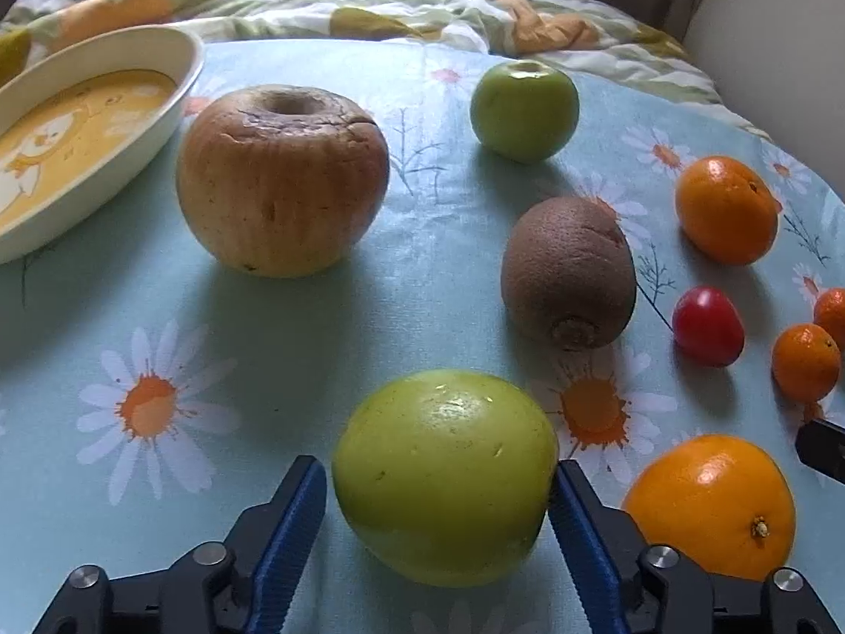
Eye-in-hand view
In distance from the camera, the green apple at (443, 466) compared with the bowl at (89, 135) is closer.
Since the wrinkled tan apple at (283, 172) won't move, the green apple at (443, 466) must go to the left in the image to meet it.
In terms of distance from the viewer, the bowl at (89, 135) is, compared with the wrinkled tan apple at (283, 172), farther.
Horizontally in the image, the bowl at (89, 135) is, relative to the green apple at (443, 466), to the left.
